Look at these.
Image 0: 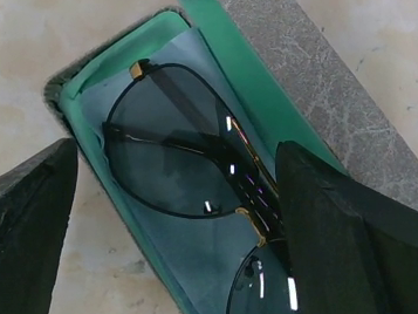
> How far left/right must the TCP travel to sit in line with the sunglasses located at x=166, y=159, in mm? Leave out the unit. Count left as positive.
5
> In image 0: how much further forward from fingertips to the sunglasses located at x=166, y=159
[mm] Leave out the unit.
12
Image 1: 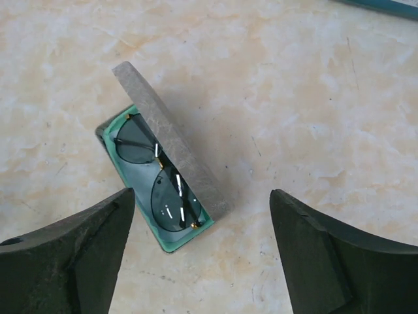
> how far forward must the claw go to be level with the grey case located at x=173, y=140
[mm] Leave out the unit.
59
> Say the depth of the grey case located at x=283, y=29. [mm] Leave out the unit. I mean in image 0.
113
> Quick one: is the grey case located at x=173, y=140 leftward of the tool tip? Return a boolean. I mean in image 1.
true
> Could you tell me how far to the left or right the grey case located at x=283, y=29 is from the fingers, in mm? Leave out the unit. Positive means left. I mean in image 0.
-27
